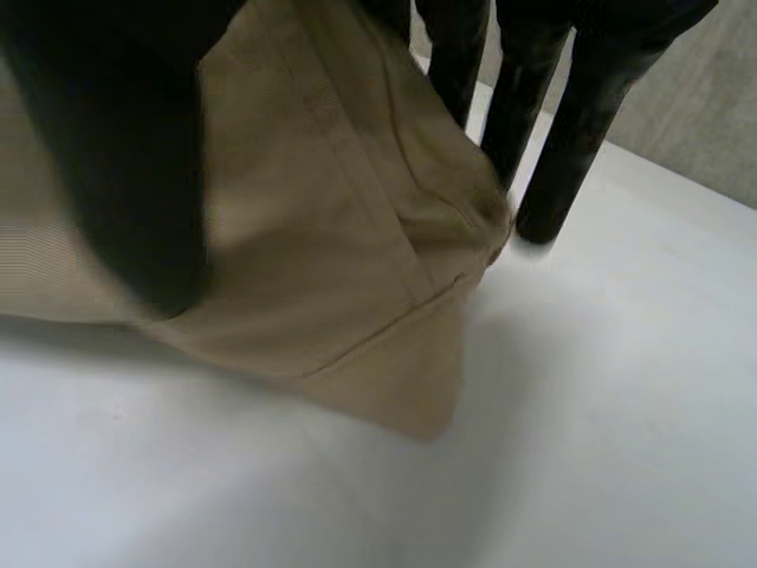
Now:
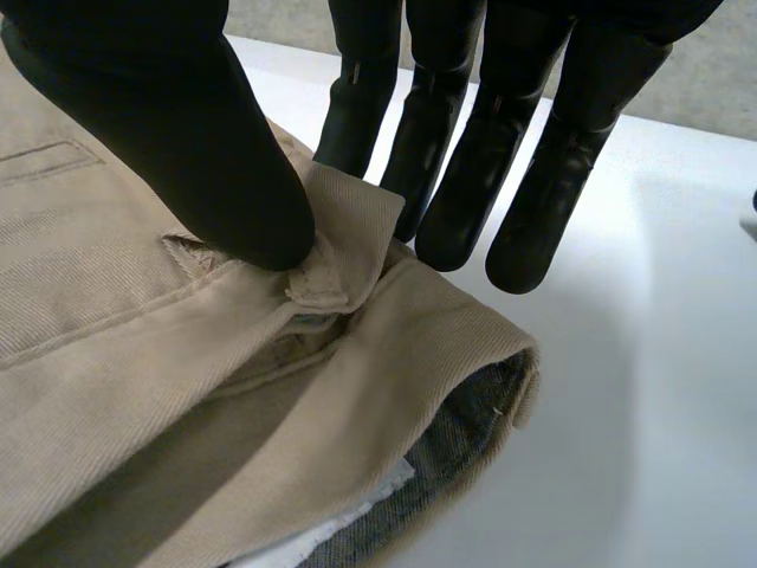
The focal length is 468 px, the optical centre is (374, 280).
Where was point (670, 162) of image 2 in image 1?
out of view
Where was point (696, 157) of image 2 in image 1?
out of view
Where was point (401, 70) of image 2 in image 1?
[650, 163]
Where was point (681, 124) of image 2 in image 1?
out of view
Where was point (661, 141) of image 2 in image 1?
out of view
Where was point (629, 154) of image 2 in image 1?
out of view
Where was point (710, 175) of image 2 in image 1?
out of view
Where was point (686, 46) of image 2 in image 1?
out of view
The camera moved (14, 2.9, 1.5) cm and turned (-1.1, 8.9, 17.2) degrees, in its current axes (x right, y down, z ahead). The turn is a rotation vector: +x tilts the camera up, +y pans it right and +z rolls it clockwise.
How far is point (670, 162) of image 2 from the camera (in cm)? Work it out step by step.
In image 1: out of view, so can't triangulate
Estimated depth ≈ 32.3 cm
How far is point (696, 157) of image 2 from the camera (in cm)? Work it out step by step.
In image 1: out of view, so can't triangulate
Estimated depth ≈ 33.9 cm
